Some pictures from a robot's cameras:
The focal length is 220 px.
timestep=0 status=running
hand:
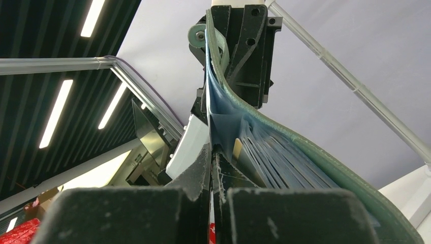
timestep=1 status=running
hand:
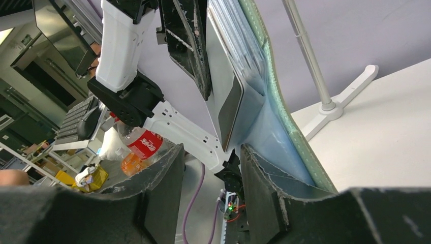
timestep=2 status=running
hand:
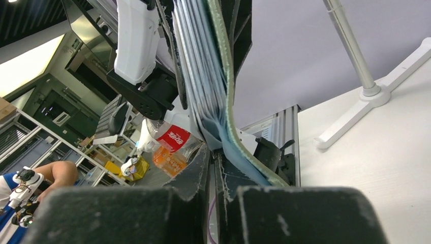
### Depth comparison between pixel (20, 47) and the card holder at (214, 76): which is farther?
pixel (20, 47)

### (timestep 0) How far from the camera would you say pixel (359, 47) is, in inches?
21.4 inches

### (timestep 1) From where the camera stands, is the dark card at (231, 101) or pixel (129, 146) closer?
the dark card at (231, 101)

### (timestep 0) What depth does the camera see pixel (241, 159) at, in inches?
5.5 inches

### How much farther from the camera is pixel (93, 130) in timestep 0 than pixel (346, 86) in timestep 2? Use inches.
112.0 inches

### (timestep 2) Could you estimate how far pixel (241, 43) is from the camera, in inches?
7.2 inches

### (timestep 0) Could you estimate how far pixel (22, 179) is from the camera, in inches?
119.4 inches

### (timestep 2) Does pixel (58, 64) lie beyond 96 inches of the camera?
yes

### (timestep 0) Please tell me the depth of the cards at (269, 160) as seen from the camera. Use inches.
4.9 inches

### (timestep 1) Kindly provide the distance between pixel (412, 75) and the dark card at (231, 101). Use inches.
26.1 inches

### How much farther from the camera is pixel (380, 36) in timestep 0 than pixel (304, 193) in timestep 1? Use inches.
17.7 inches

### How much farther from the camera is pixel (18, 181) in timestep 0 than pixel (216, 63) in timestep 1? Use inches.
112.3 inches

